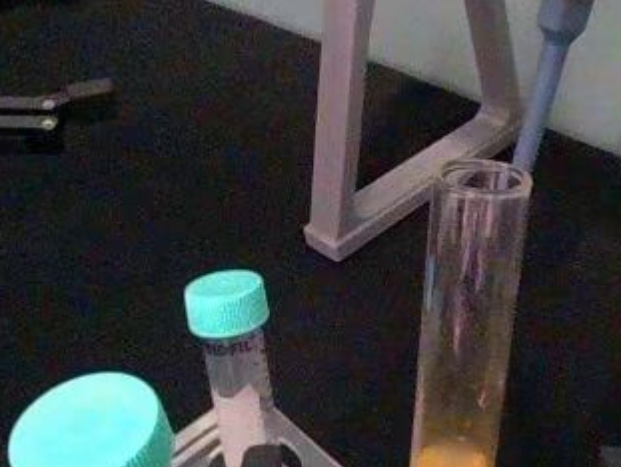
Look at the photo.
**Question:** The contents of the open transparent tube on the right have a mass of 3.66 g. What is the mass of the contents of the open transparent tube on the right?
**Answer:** The contents have a mass of 3.66 g.

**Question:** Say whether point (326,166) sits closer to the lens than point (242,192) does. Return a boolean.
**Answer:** true

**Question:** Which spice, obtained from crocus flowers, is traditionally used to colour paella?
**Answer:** Saffron.

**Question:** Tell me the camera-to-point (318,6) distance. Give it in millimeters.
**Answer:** Estimated at 608 mm.

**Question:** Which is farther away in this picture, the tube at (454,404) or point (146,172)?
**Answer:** point (146,172)

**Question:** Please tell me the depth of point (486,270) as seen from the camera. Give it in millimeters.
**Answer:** Roughly 140 mm from the viewpoint.

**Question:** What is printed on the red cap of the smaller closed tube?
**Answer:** The cap is turquoise, not red.

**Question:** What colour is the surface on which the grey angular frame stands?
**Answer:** The surface is black.

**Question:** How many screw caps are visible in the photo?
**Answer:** Two screw caps are visible.

